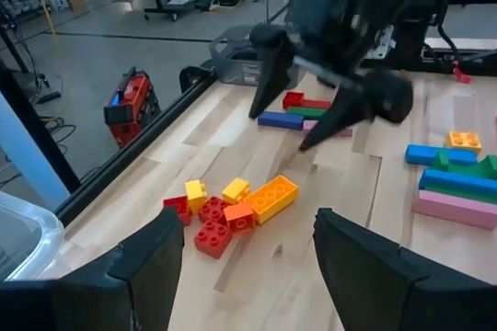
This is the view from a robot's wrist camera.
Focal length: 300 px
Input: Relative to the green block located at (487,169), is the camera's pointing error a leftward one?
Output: yes
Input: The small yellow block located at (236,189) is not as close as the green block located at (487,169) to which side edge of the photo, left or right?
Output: right
